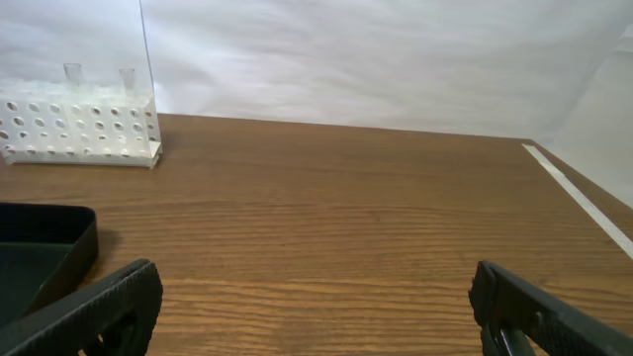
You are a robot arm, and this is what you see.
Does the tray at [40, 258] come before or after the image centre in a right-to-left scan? after
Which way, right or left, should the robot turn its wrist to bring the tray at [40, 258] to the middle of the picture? left
